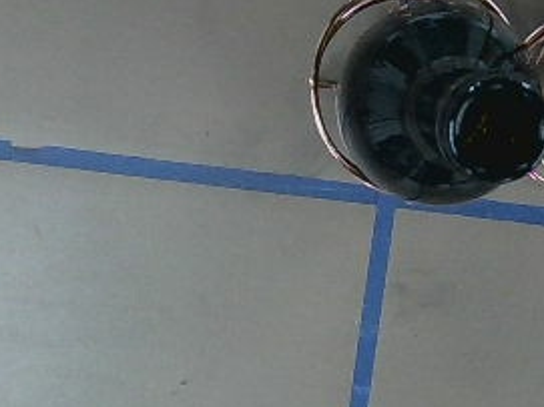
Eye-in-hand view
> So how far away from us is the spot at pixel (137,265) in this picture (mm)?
~487 millimetres
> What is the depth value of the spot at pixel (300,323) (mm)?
~486 millimetres
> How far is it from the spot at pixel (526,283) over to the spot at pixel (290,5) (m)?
~0.189 metres
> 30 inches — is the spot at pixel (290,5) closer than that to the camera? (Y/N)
Y
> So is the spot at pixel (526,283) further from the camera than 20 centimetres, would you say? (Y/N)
Y
